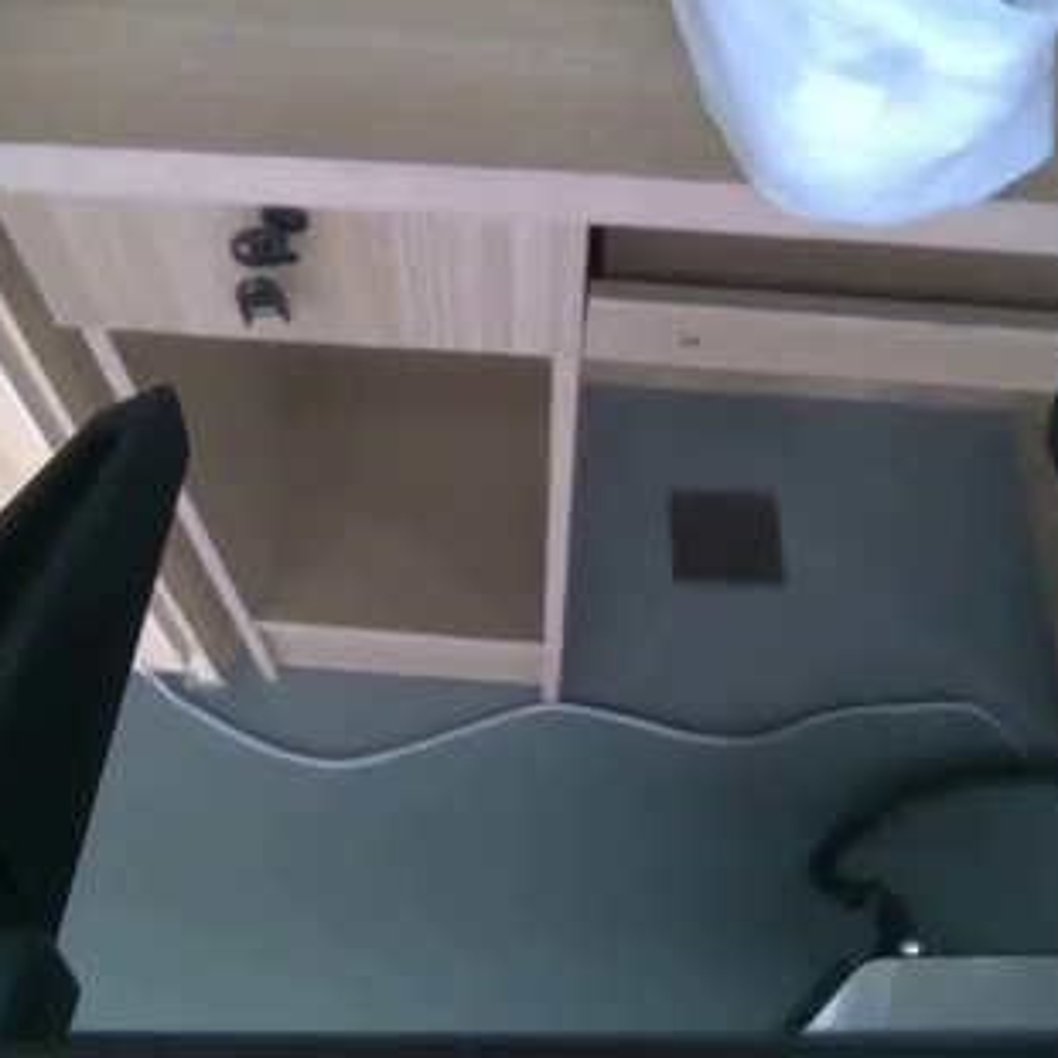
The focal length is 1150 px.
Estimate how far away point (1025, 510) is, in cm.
123.4
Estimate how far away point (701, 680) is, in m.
1.131
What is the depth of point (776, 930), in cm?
100.5
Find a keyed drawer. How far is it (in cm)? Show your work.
Position in the image: (209, 271)
Opposite edges: (25, 262), (581, 290)
Apparent size = sqrt((581 - 25)**2 + (290 - 262)**2) = 557 px
Physical size ~ 28.5 cm
Distance = focal length * physical size / apparent size = 1150 * 28.5 / 557 = 58.8 cm
